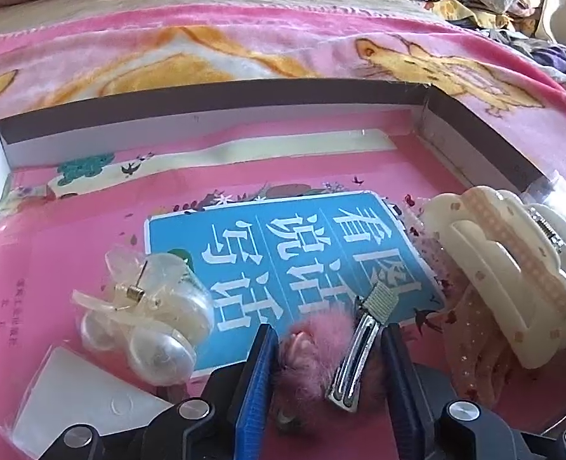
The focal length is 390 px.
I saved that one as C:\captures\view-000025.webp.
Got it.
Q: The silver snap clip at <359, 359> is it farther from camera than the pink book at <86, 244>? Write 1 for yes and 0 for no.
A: 0
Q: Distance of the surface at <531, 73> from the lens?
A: approximately 450 mm
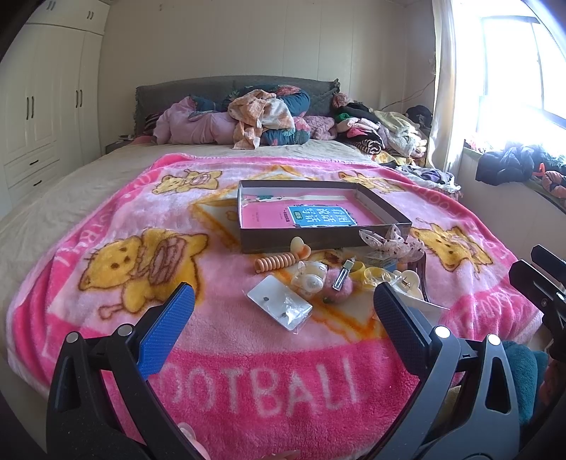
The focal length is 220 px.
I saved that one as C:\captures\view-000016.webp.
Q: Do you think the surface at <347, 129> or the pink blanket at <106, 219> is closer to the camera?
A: the pink blanket at <106, 219>
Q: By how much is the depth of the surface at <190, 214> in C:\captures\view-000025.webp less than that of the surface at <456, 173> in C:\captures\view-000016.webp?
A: 1288 mm
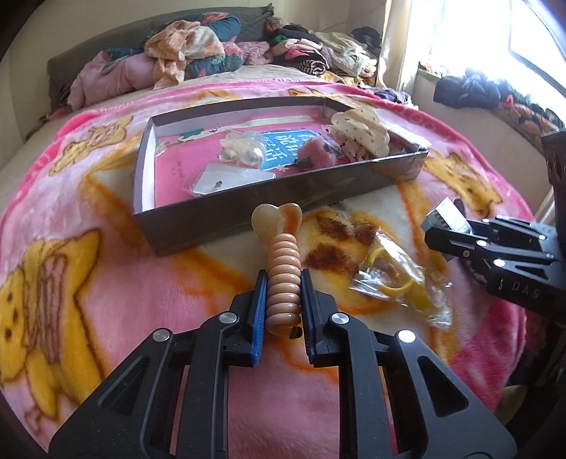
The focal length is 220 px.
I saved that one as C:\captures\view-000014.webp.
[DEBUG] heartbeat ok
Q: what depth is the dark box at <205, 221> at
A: approximately 130 mm
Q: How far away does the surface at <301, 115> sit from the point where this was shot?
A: approximately 344 mm
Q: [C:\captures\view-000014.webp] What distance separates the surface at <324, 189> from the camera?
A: approximately 163 mm
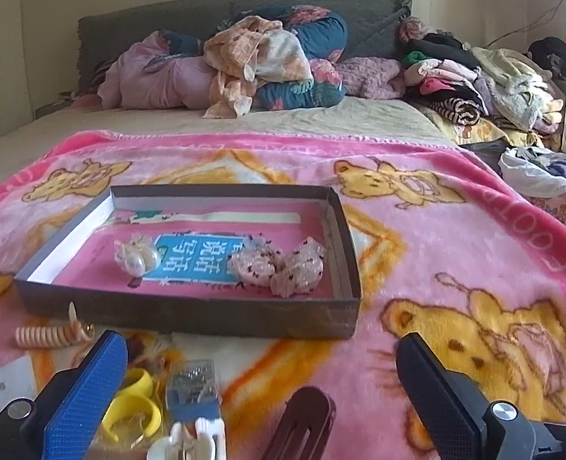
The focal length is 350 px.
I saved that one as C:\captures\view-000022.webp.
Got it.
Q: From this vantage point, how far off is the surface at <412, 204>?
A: approximately 483 mm
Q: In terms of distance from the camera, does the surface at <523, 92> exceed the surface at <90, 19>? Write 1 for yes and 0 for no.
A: 0
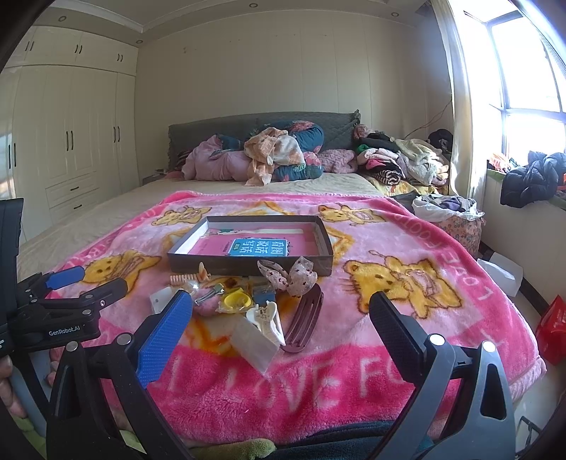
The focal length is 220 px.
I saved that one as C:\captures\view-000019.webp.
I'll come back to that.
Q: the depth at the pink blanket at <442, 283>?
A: approximately 306 mm
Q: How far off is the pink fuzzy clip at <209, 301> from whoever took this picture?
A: approximately 274 mm
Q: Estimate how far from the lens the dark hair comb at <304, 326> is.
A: approximately 262 mm
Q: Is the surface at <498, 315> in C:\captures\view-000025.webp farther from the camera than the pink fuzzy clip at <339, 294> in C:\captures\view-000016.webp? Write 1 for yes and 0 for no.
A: 0
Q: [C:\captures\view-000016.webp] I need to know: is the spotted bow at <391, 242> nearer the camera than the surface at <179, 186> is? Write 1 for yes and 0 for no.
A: 1
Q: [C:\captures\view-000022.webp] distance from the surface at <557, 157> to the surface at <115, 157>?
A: approximately 1598 mm
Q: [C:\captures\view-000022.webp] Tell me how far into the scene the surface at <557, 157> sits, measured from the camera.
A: approximately 1140 mm
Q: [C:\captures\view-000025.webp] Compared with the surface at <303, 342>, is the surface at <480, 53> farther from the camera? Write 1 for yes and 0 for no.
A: 1
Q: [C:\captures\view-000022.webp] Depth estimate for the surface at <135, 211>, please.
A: approximately 457 mm
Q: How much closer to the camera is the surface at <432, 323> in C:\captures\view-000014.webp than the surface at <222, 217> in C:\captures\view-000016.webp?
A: 289 mm
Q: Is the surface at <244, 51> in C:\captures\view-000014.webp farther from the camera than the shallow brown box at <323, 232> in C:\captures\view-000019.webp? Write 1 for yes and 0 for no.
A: 1
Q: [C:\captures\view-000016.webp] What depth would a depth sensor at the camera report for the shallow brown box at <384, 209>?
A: approximately 434 mm
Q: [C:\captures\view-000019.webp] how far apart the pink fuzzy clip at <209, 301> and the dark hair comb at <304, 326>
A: approximately 131 mm
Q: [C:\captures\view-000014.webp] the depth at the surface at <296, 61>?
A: approximately 1269 mm
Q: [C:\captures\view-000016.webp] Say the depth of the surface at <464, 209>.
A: approximately 469 mm
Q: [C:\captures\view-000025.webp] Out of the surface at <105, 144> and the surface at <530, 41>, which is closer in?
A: the surface at <105, 144>
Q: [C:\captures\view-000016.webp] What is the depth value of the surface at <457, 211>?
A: approximately 484 mm
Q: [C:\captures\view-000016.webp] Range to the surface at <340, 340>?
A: approximately 197 mm
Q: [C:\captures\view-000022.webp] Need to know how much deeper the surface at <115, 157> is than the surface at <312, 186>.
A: approximately 234 mm
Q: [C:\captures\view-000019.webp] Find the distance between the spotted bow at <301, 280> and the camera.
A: approximately 287 mm
